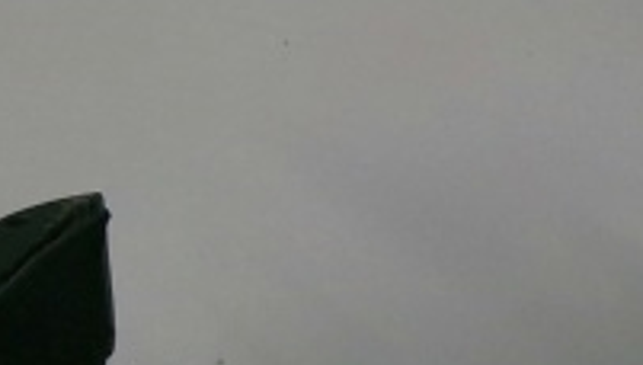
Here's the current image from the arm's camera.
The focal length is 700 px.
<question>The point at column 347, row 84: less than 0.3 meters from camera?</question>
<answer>Yes</answer>
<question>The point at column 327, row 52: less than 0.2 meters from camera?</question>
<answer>No</answer>
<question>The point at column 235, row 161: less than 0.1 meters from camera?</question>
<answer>No</answer>
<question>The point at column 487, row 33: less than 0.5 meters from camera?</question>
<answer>Yes</answer>
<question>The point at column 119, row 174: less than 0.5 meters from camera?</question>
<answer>Yes</answer>
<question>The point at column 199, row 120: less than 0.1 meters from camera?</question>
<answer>No</answer>
